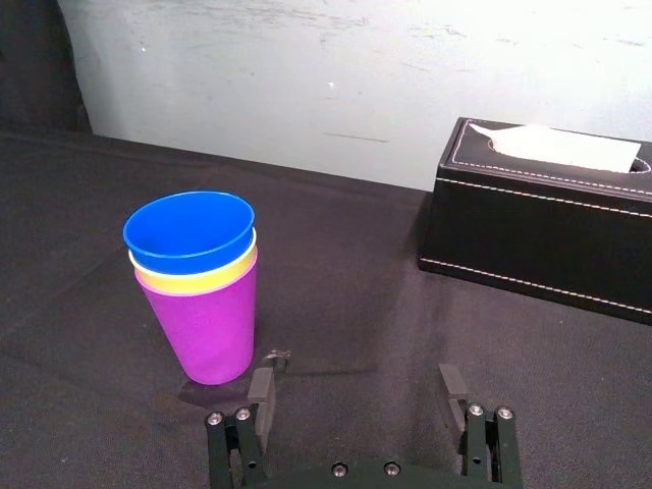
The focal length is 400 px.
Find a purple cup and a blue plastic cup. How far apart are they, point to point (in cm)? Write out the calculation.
Purple cup: pixel (209, 325), depth ≈ 20.6 cm
Blue plastic cup: pixel (184, 233), depth ≈ 22.6 cm
Offset across the image ≈ 5.2 cm
Depth offset = 22.6 − 20.6 = 2.0 cm
Straight-line distance = √(offset across the image² + depth offset²) = √(5.2² + 2.0²) = 5.6 cm
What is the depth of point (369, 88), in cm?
67.5
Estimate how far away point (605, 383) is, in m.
0.25
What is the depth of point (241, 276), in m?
0.20
